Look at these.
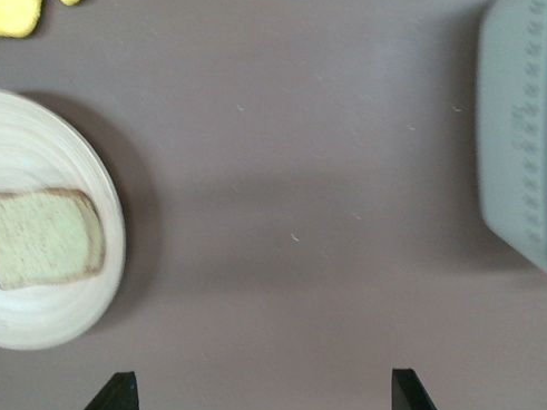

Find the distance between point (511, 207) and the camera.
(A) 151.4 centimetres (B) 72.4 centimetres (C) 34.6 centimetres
C
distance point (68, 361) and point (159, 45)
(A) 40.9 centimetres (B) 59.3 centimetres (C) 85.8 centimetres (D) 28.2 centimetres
A
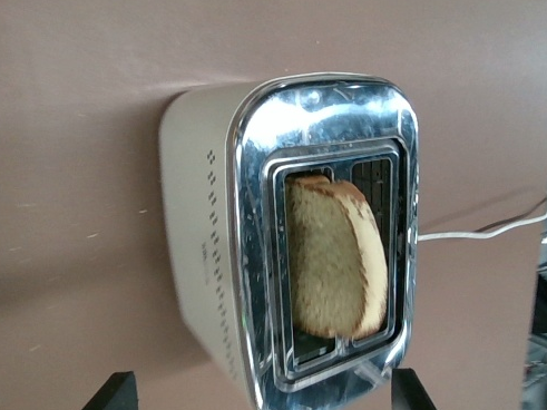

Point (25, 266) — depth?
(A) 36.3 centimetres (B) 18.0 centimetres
A
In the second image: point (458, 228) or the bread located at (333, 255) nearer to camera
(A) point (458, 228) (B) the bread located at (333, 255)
B
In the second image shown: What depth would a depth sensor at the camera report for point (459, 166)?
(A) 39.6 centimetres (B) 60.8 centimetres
B
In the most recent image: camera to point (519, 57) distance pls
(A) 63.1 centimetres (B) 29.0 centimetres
A
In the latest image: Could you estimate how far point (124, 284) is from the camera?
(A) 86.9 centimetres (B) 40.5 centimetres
B
